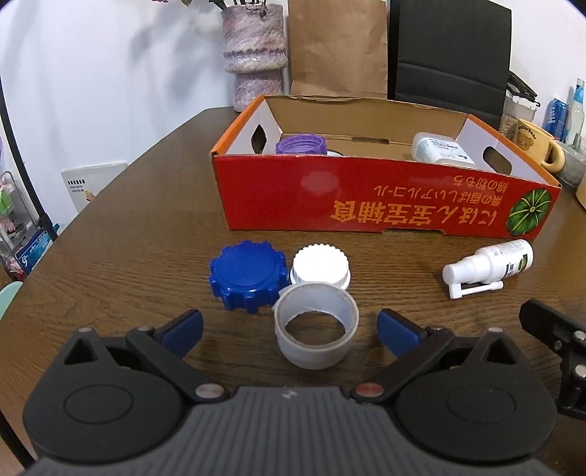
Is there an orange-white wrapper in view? no
Do you see a red cardboard box anywhere? yes
Where in the image do you see the table, and how far from the camera (in cm)? Answer none if you can't see it. (128, 226), 25.2 centimetres
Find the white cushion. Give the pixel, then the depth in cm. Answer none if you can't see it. none
Give a pixel on a blue lid, and its distance along the optical axis in cm. Answer none if you can't see it. (247, 279), 17.3 centimetres
